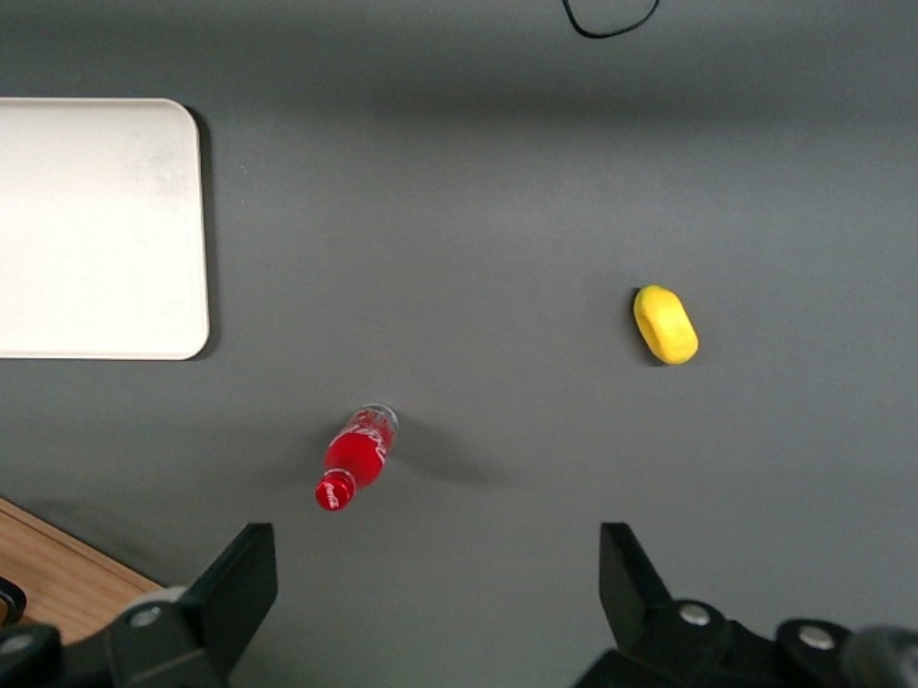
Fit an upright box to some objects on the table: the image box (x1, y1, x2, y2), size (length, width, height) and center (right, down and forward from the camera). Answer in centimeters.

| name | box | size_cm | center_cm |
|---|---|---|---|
| red soda bottle | [316, 404, 399, 510] | [4.9, 3.9, 19.3] | [-8.9, 9.3, 51.9] |
| yellow potato-shaped object | [634, 285, 699, 364] | [8.3, 4.4, 5.4] | [20.9, -2.0, 57.0] |

